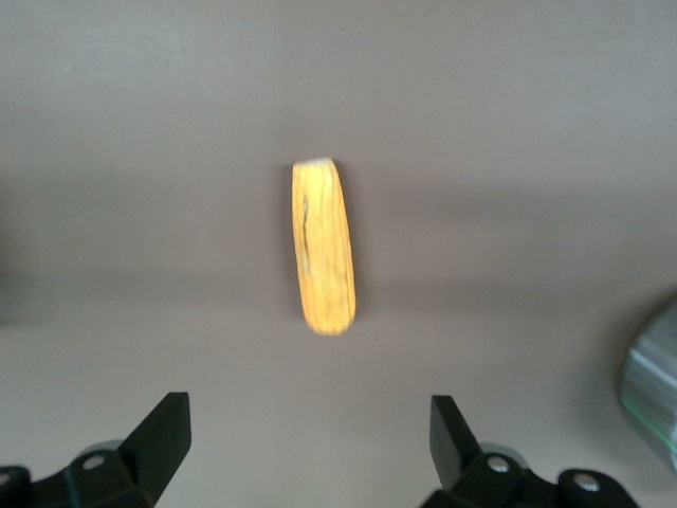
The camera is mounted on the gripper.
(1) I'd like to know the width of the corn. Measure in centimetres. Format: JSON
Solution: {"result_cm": 5.1}
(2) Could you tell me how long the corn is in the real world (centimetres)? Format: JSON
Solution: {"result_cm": 15.7}
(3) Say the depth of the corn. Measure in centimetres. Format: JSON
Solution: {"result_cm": 34.7}
